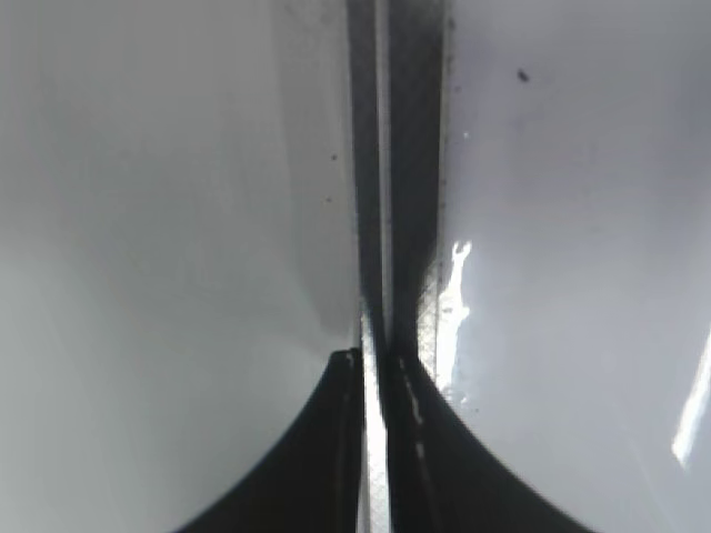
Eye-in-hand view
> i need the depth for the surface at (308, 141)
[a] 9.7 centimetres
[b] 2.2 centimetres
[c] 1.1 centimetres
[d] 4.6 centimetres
a
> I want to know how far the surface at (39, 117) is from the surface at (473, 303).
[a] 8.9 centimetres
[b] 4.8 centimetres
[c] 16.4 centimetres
a
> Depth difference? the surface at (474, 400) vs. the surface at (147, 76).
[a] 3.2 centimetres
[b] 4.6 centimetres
a
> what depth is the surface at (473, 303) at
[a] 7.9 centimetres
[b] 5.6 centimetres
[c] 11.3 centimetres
c
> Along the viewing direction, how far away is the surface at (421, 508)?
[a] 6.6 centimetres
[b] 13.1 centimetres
a
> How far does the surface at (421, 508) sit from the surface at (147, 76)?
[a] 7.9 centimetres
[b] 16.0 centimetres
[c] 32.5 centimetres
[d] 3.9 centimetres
a
